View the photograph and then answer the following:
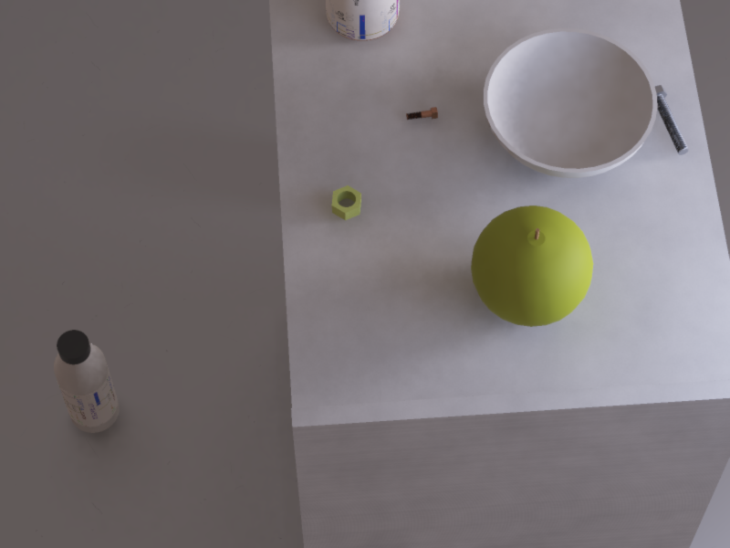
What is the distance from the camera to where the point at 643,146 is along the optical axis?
1258 millimetres

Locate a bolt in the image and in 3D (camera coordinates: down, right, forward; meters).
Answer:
(670,121), at (-0.106, 0.213, 1.257)

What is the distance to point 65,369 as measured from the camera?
1.692 metres

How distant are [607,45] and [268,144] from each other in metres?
0.749

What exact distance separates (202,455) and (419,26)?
2.060 feet

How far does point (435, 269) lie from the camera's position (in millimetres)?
1212

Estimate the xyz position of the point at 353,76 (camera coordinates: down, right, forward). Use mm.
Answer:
(-141, -8, 1288)

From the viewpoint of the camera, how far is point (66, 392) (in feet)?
5.645

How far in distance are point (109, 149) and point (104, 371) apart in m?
0.334

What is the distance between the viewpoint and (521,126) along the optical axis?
4.139ft

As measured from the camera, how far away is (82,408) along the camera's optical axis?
1.744 metres

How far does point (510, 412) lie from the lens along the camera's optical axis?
1.160 m

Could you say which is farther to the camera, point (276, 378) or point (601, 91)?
point (276, 378)

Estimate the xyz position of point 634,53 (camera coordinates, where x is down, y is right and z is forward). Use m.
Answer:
(-0.159, 0.194, 1.296)

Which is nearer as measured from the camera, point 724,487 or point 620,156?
point 620,156

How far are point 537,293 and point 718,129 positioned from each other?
0.890m

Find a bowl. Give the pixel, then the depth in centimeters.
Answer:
(569, 102), 127.1 centimeters

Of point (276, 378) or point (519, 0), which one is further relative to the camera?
point (276, 378)

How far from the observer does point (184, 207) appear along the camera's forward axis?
1920mm
